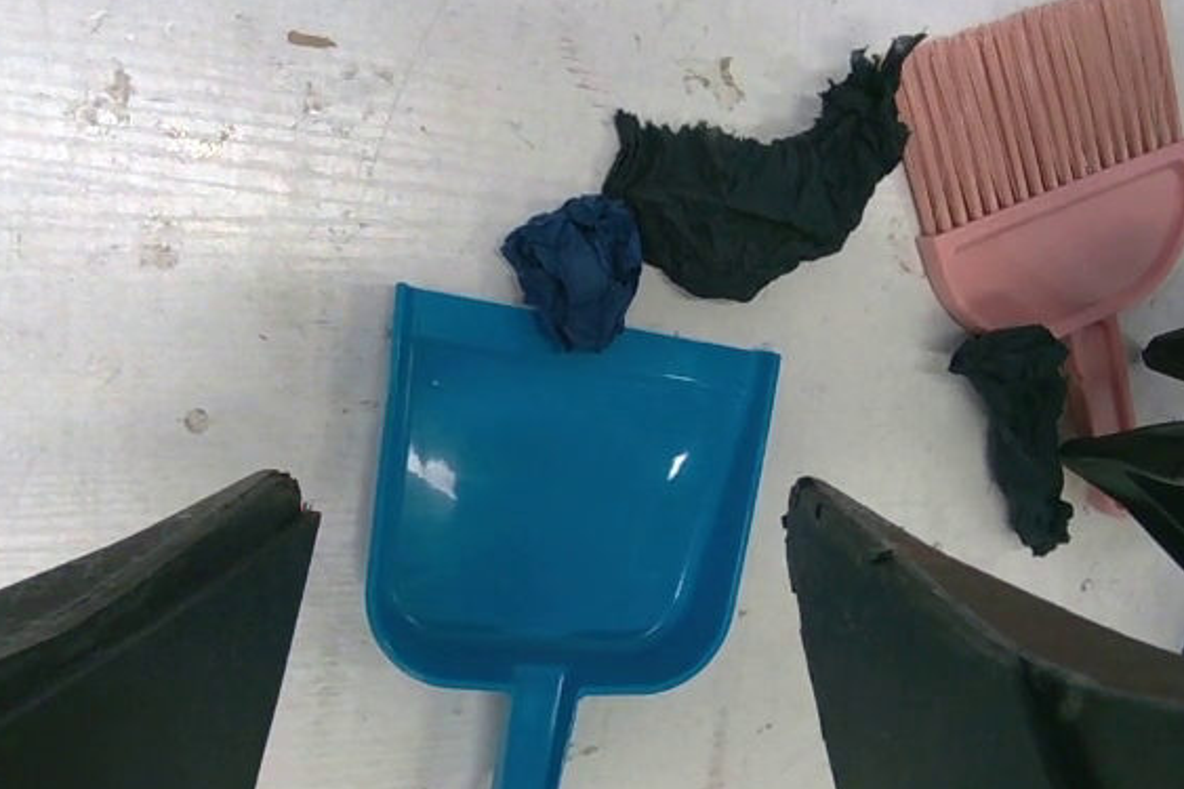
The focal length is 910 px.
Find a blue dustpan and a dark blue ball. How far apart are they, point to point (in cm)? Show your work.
Blue dustpan: at (560, 503), depth ≈ 28.9 cm
Dark blue ball: at (575, 268), depth ≈ 26.1 cm
Gap in the image plane ≈ 7.1 cm
Depth gap = 28.9 − 26.1 = 2.8 cm
Distance = √(gap in the image plane² + depth gap²) = √(7.1² + 2.8²) = 7.6 cm
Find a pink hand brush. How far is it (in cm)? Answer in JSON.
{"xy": [1054, 146], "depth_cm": 32.7}
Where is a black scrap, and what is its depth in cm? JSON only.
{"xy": [749, 188], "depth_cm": 26.6}
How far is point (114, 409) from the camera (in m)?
0.25
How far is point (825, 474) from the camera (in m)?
0.32
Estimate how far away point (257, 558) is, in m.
0.12
